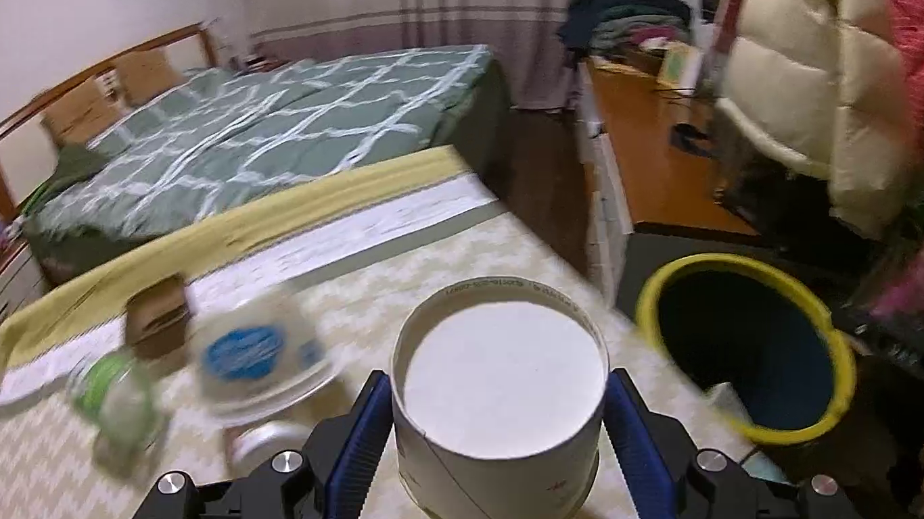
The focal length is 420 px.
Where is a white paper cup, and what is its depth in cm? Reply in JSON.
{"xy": [498, 365], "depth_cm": 10.1}
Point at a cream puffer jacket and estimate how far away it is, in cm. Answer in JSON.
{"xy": [814, 87], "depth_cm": 32.2}
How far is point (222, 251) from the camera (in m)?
0.331
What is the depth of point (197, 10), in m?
1.939
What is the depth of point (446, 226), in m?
0.362
